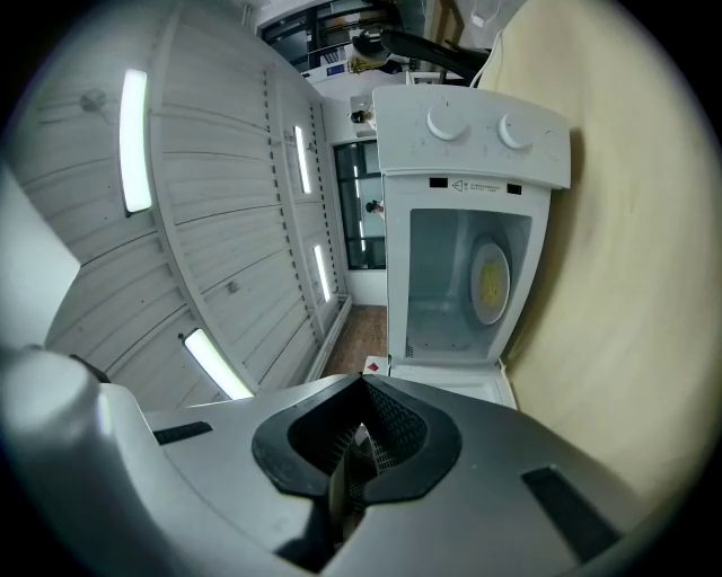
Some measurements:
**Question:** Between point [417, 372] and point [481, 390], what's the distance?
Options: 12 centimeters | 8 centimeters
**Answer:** 8 centimeters

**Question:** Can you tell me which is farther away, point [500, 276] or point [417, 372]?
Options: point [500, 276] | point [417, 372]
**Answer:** point [417, 372]

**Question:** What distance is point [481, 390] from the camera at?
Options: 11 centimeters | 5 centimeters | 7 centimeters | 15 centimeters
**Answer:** 15 centimeters

